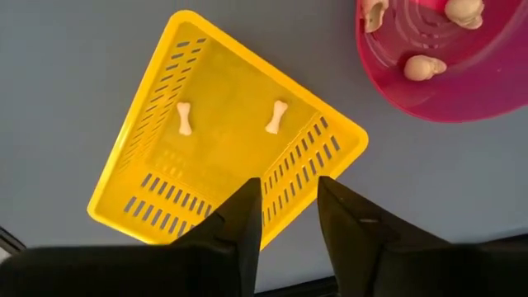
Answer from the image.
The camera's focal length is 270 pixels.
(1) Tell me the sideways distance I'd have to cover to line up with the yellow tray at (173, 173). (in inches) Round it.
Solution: 3 left
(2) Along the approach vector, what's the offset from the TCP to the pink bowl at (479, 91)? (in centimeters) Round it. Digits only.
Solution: 6
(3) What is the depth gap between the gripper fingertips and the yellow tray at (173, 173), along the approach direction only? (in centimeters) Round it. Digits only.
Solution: 11
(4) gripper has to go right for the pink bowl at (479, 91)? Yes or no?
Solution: yes
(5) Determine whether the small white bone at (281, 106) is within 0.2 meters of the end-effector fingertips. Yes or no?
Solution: yes
